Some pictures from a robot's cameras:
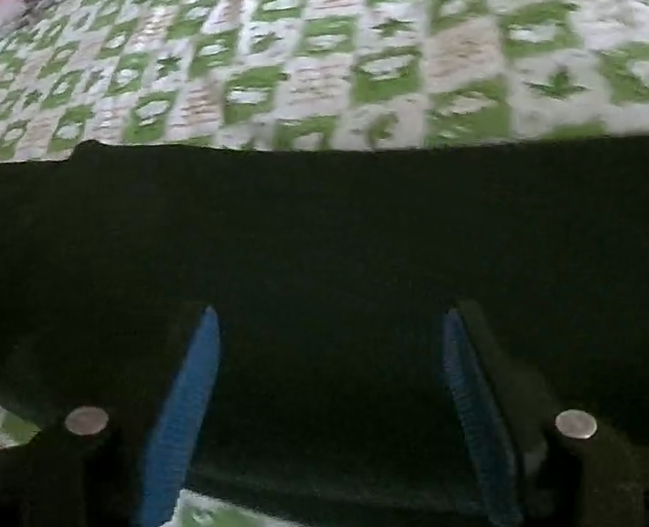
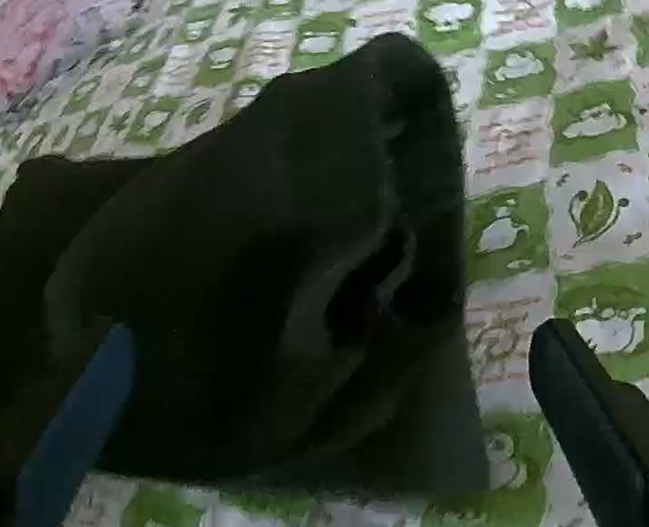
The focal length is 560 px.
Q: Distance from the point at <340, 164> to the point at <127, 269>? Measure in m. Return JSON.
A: {"result_m": 0.086}
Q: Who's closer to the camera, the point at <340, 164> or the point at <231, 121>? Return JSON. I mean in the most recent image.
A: {"result": "point at <340, 164>"}
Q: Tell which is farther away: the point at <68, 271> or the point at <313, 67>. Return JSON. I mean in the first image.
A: {"result": "point at <313, 67>"}
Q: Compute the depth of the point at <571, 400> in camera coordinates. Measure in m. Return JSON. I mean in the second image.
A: {"result_m": 0.093}
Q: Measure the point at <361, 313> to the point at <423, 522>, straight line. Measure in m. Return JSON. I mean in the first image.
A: {"result_m": 0.069}
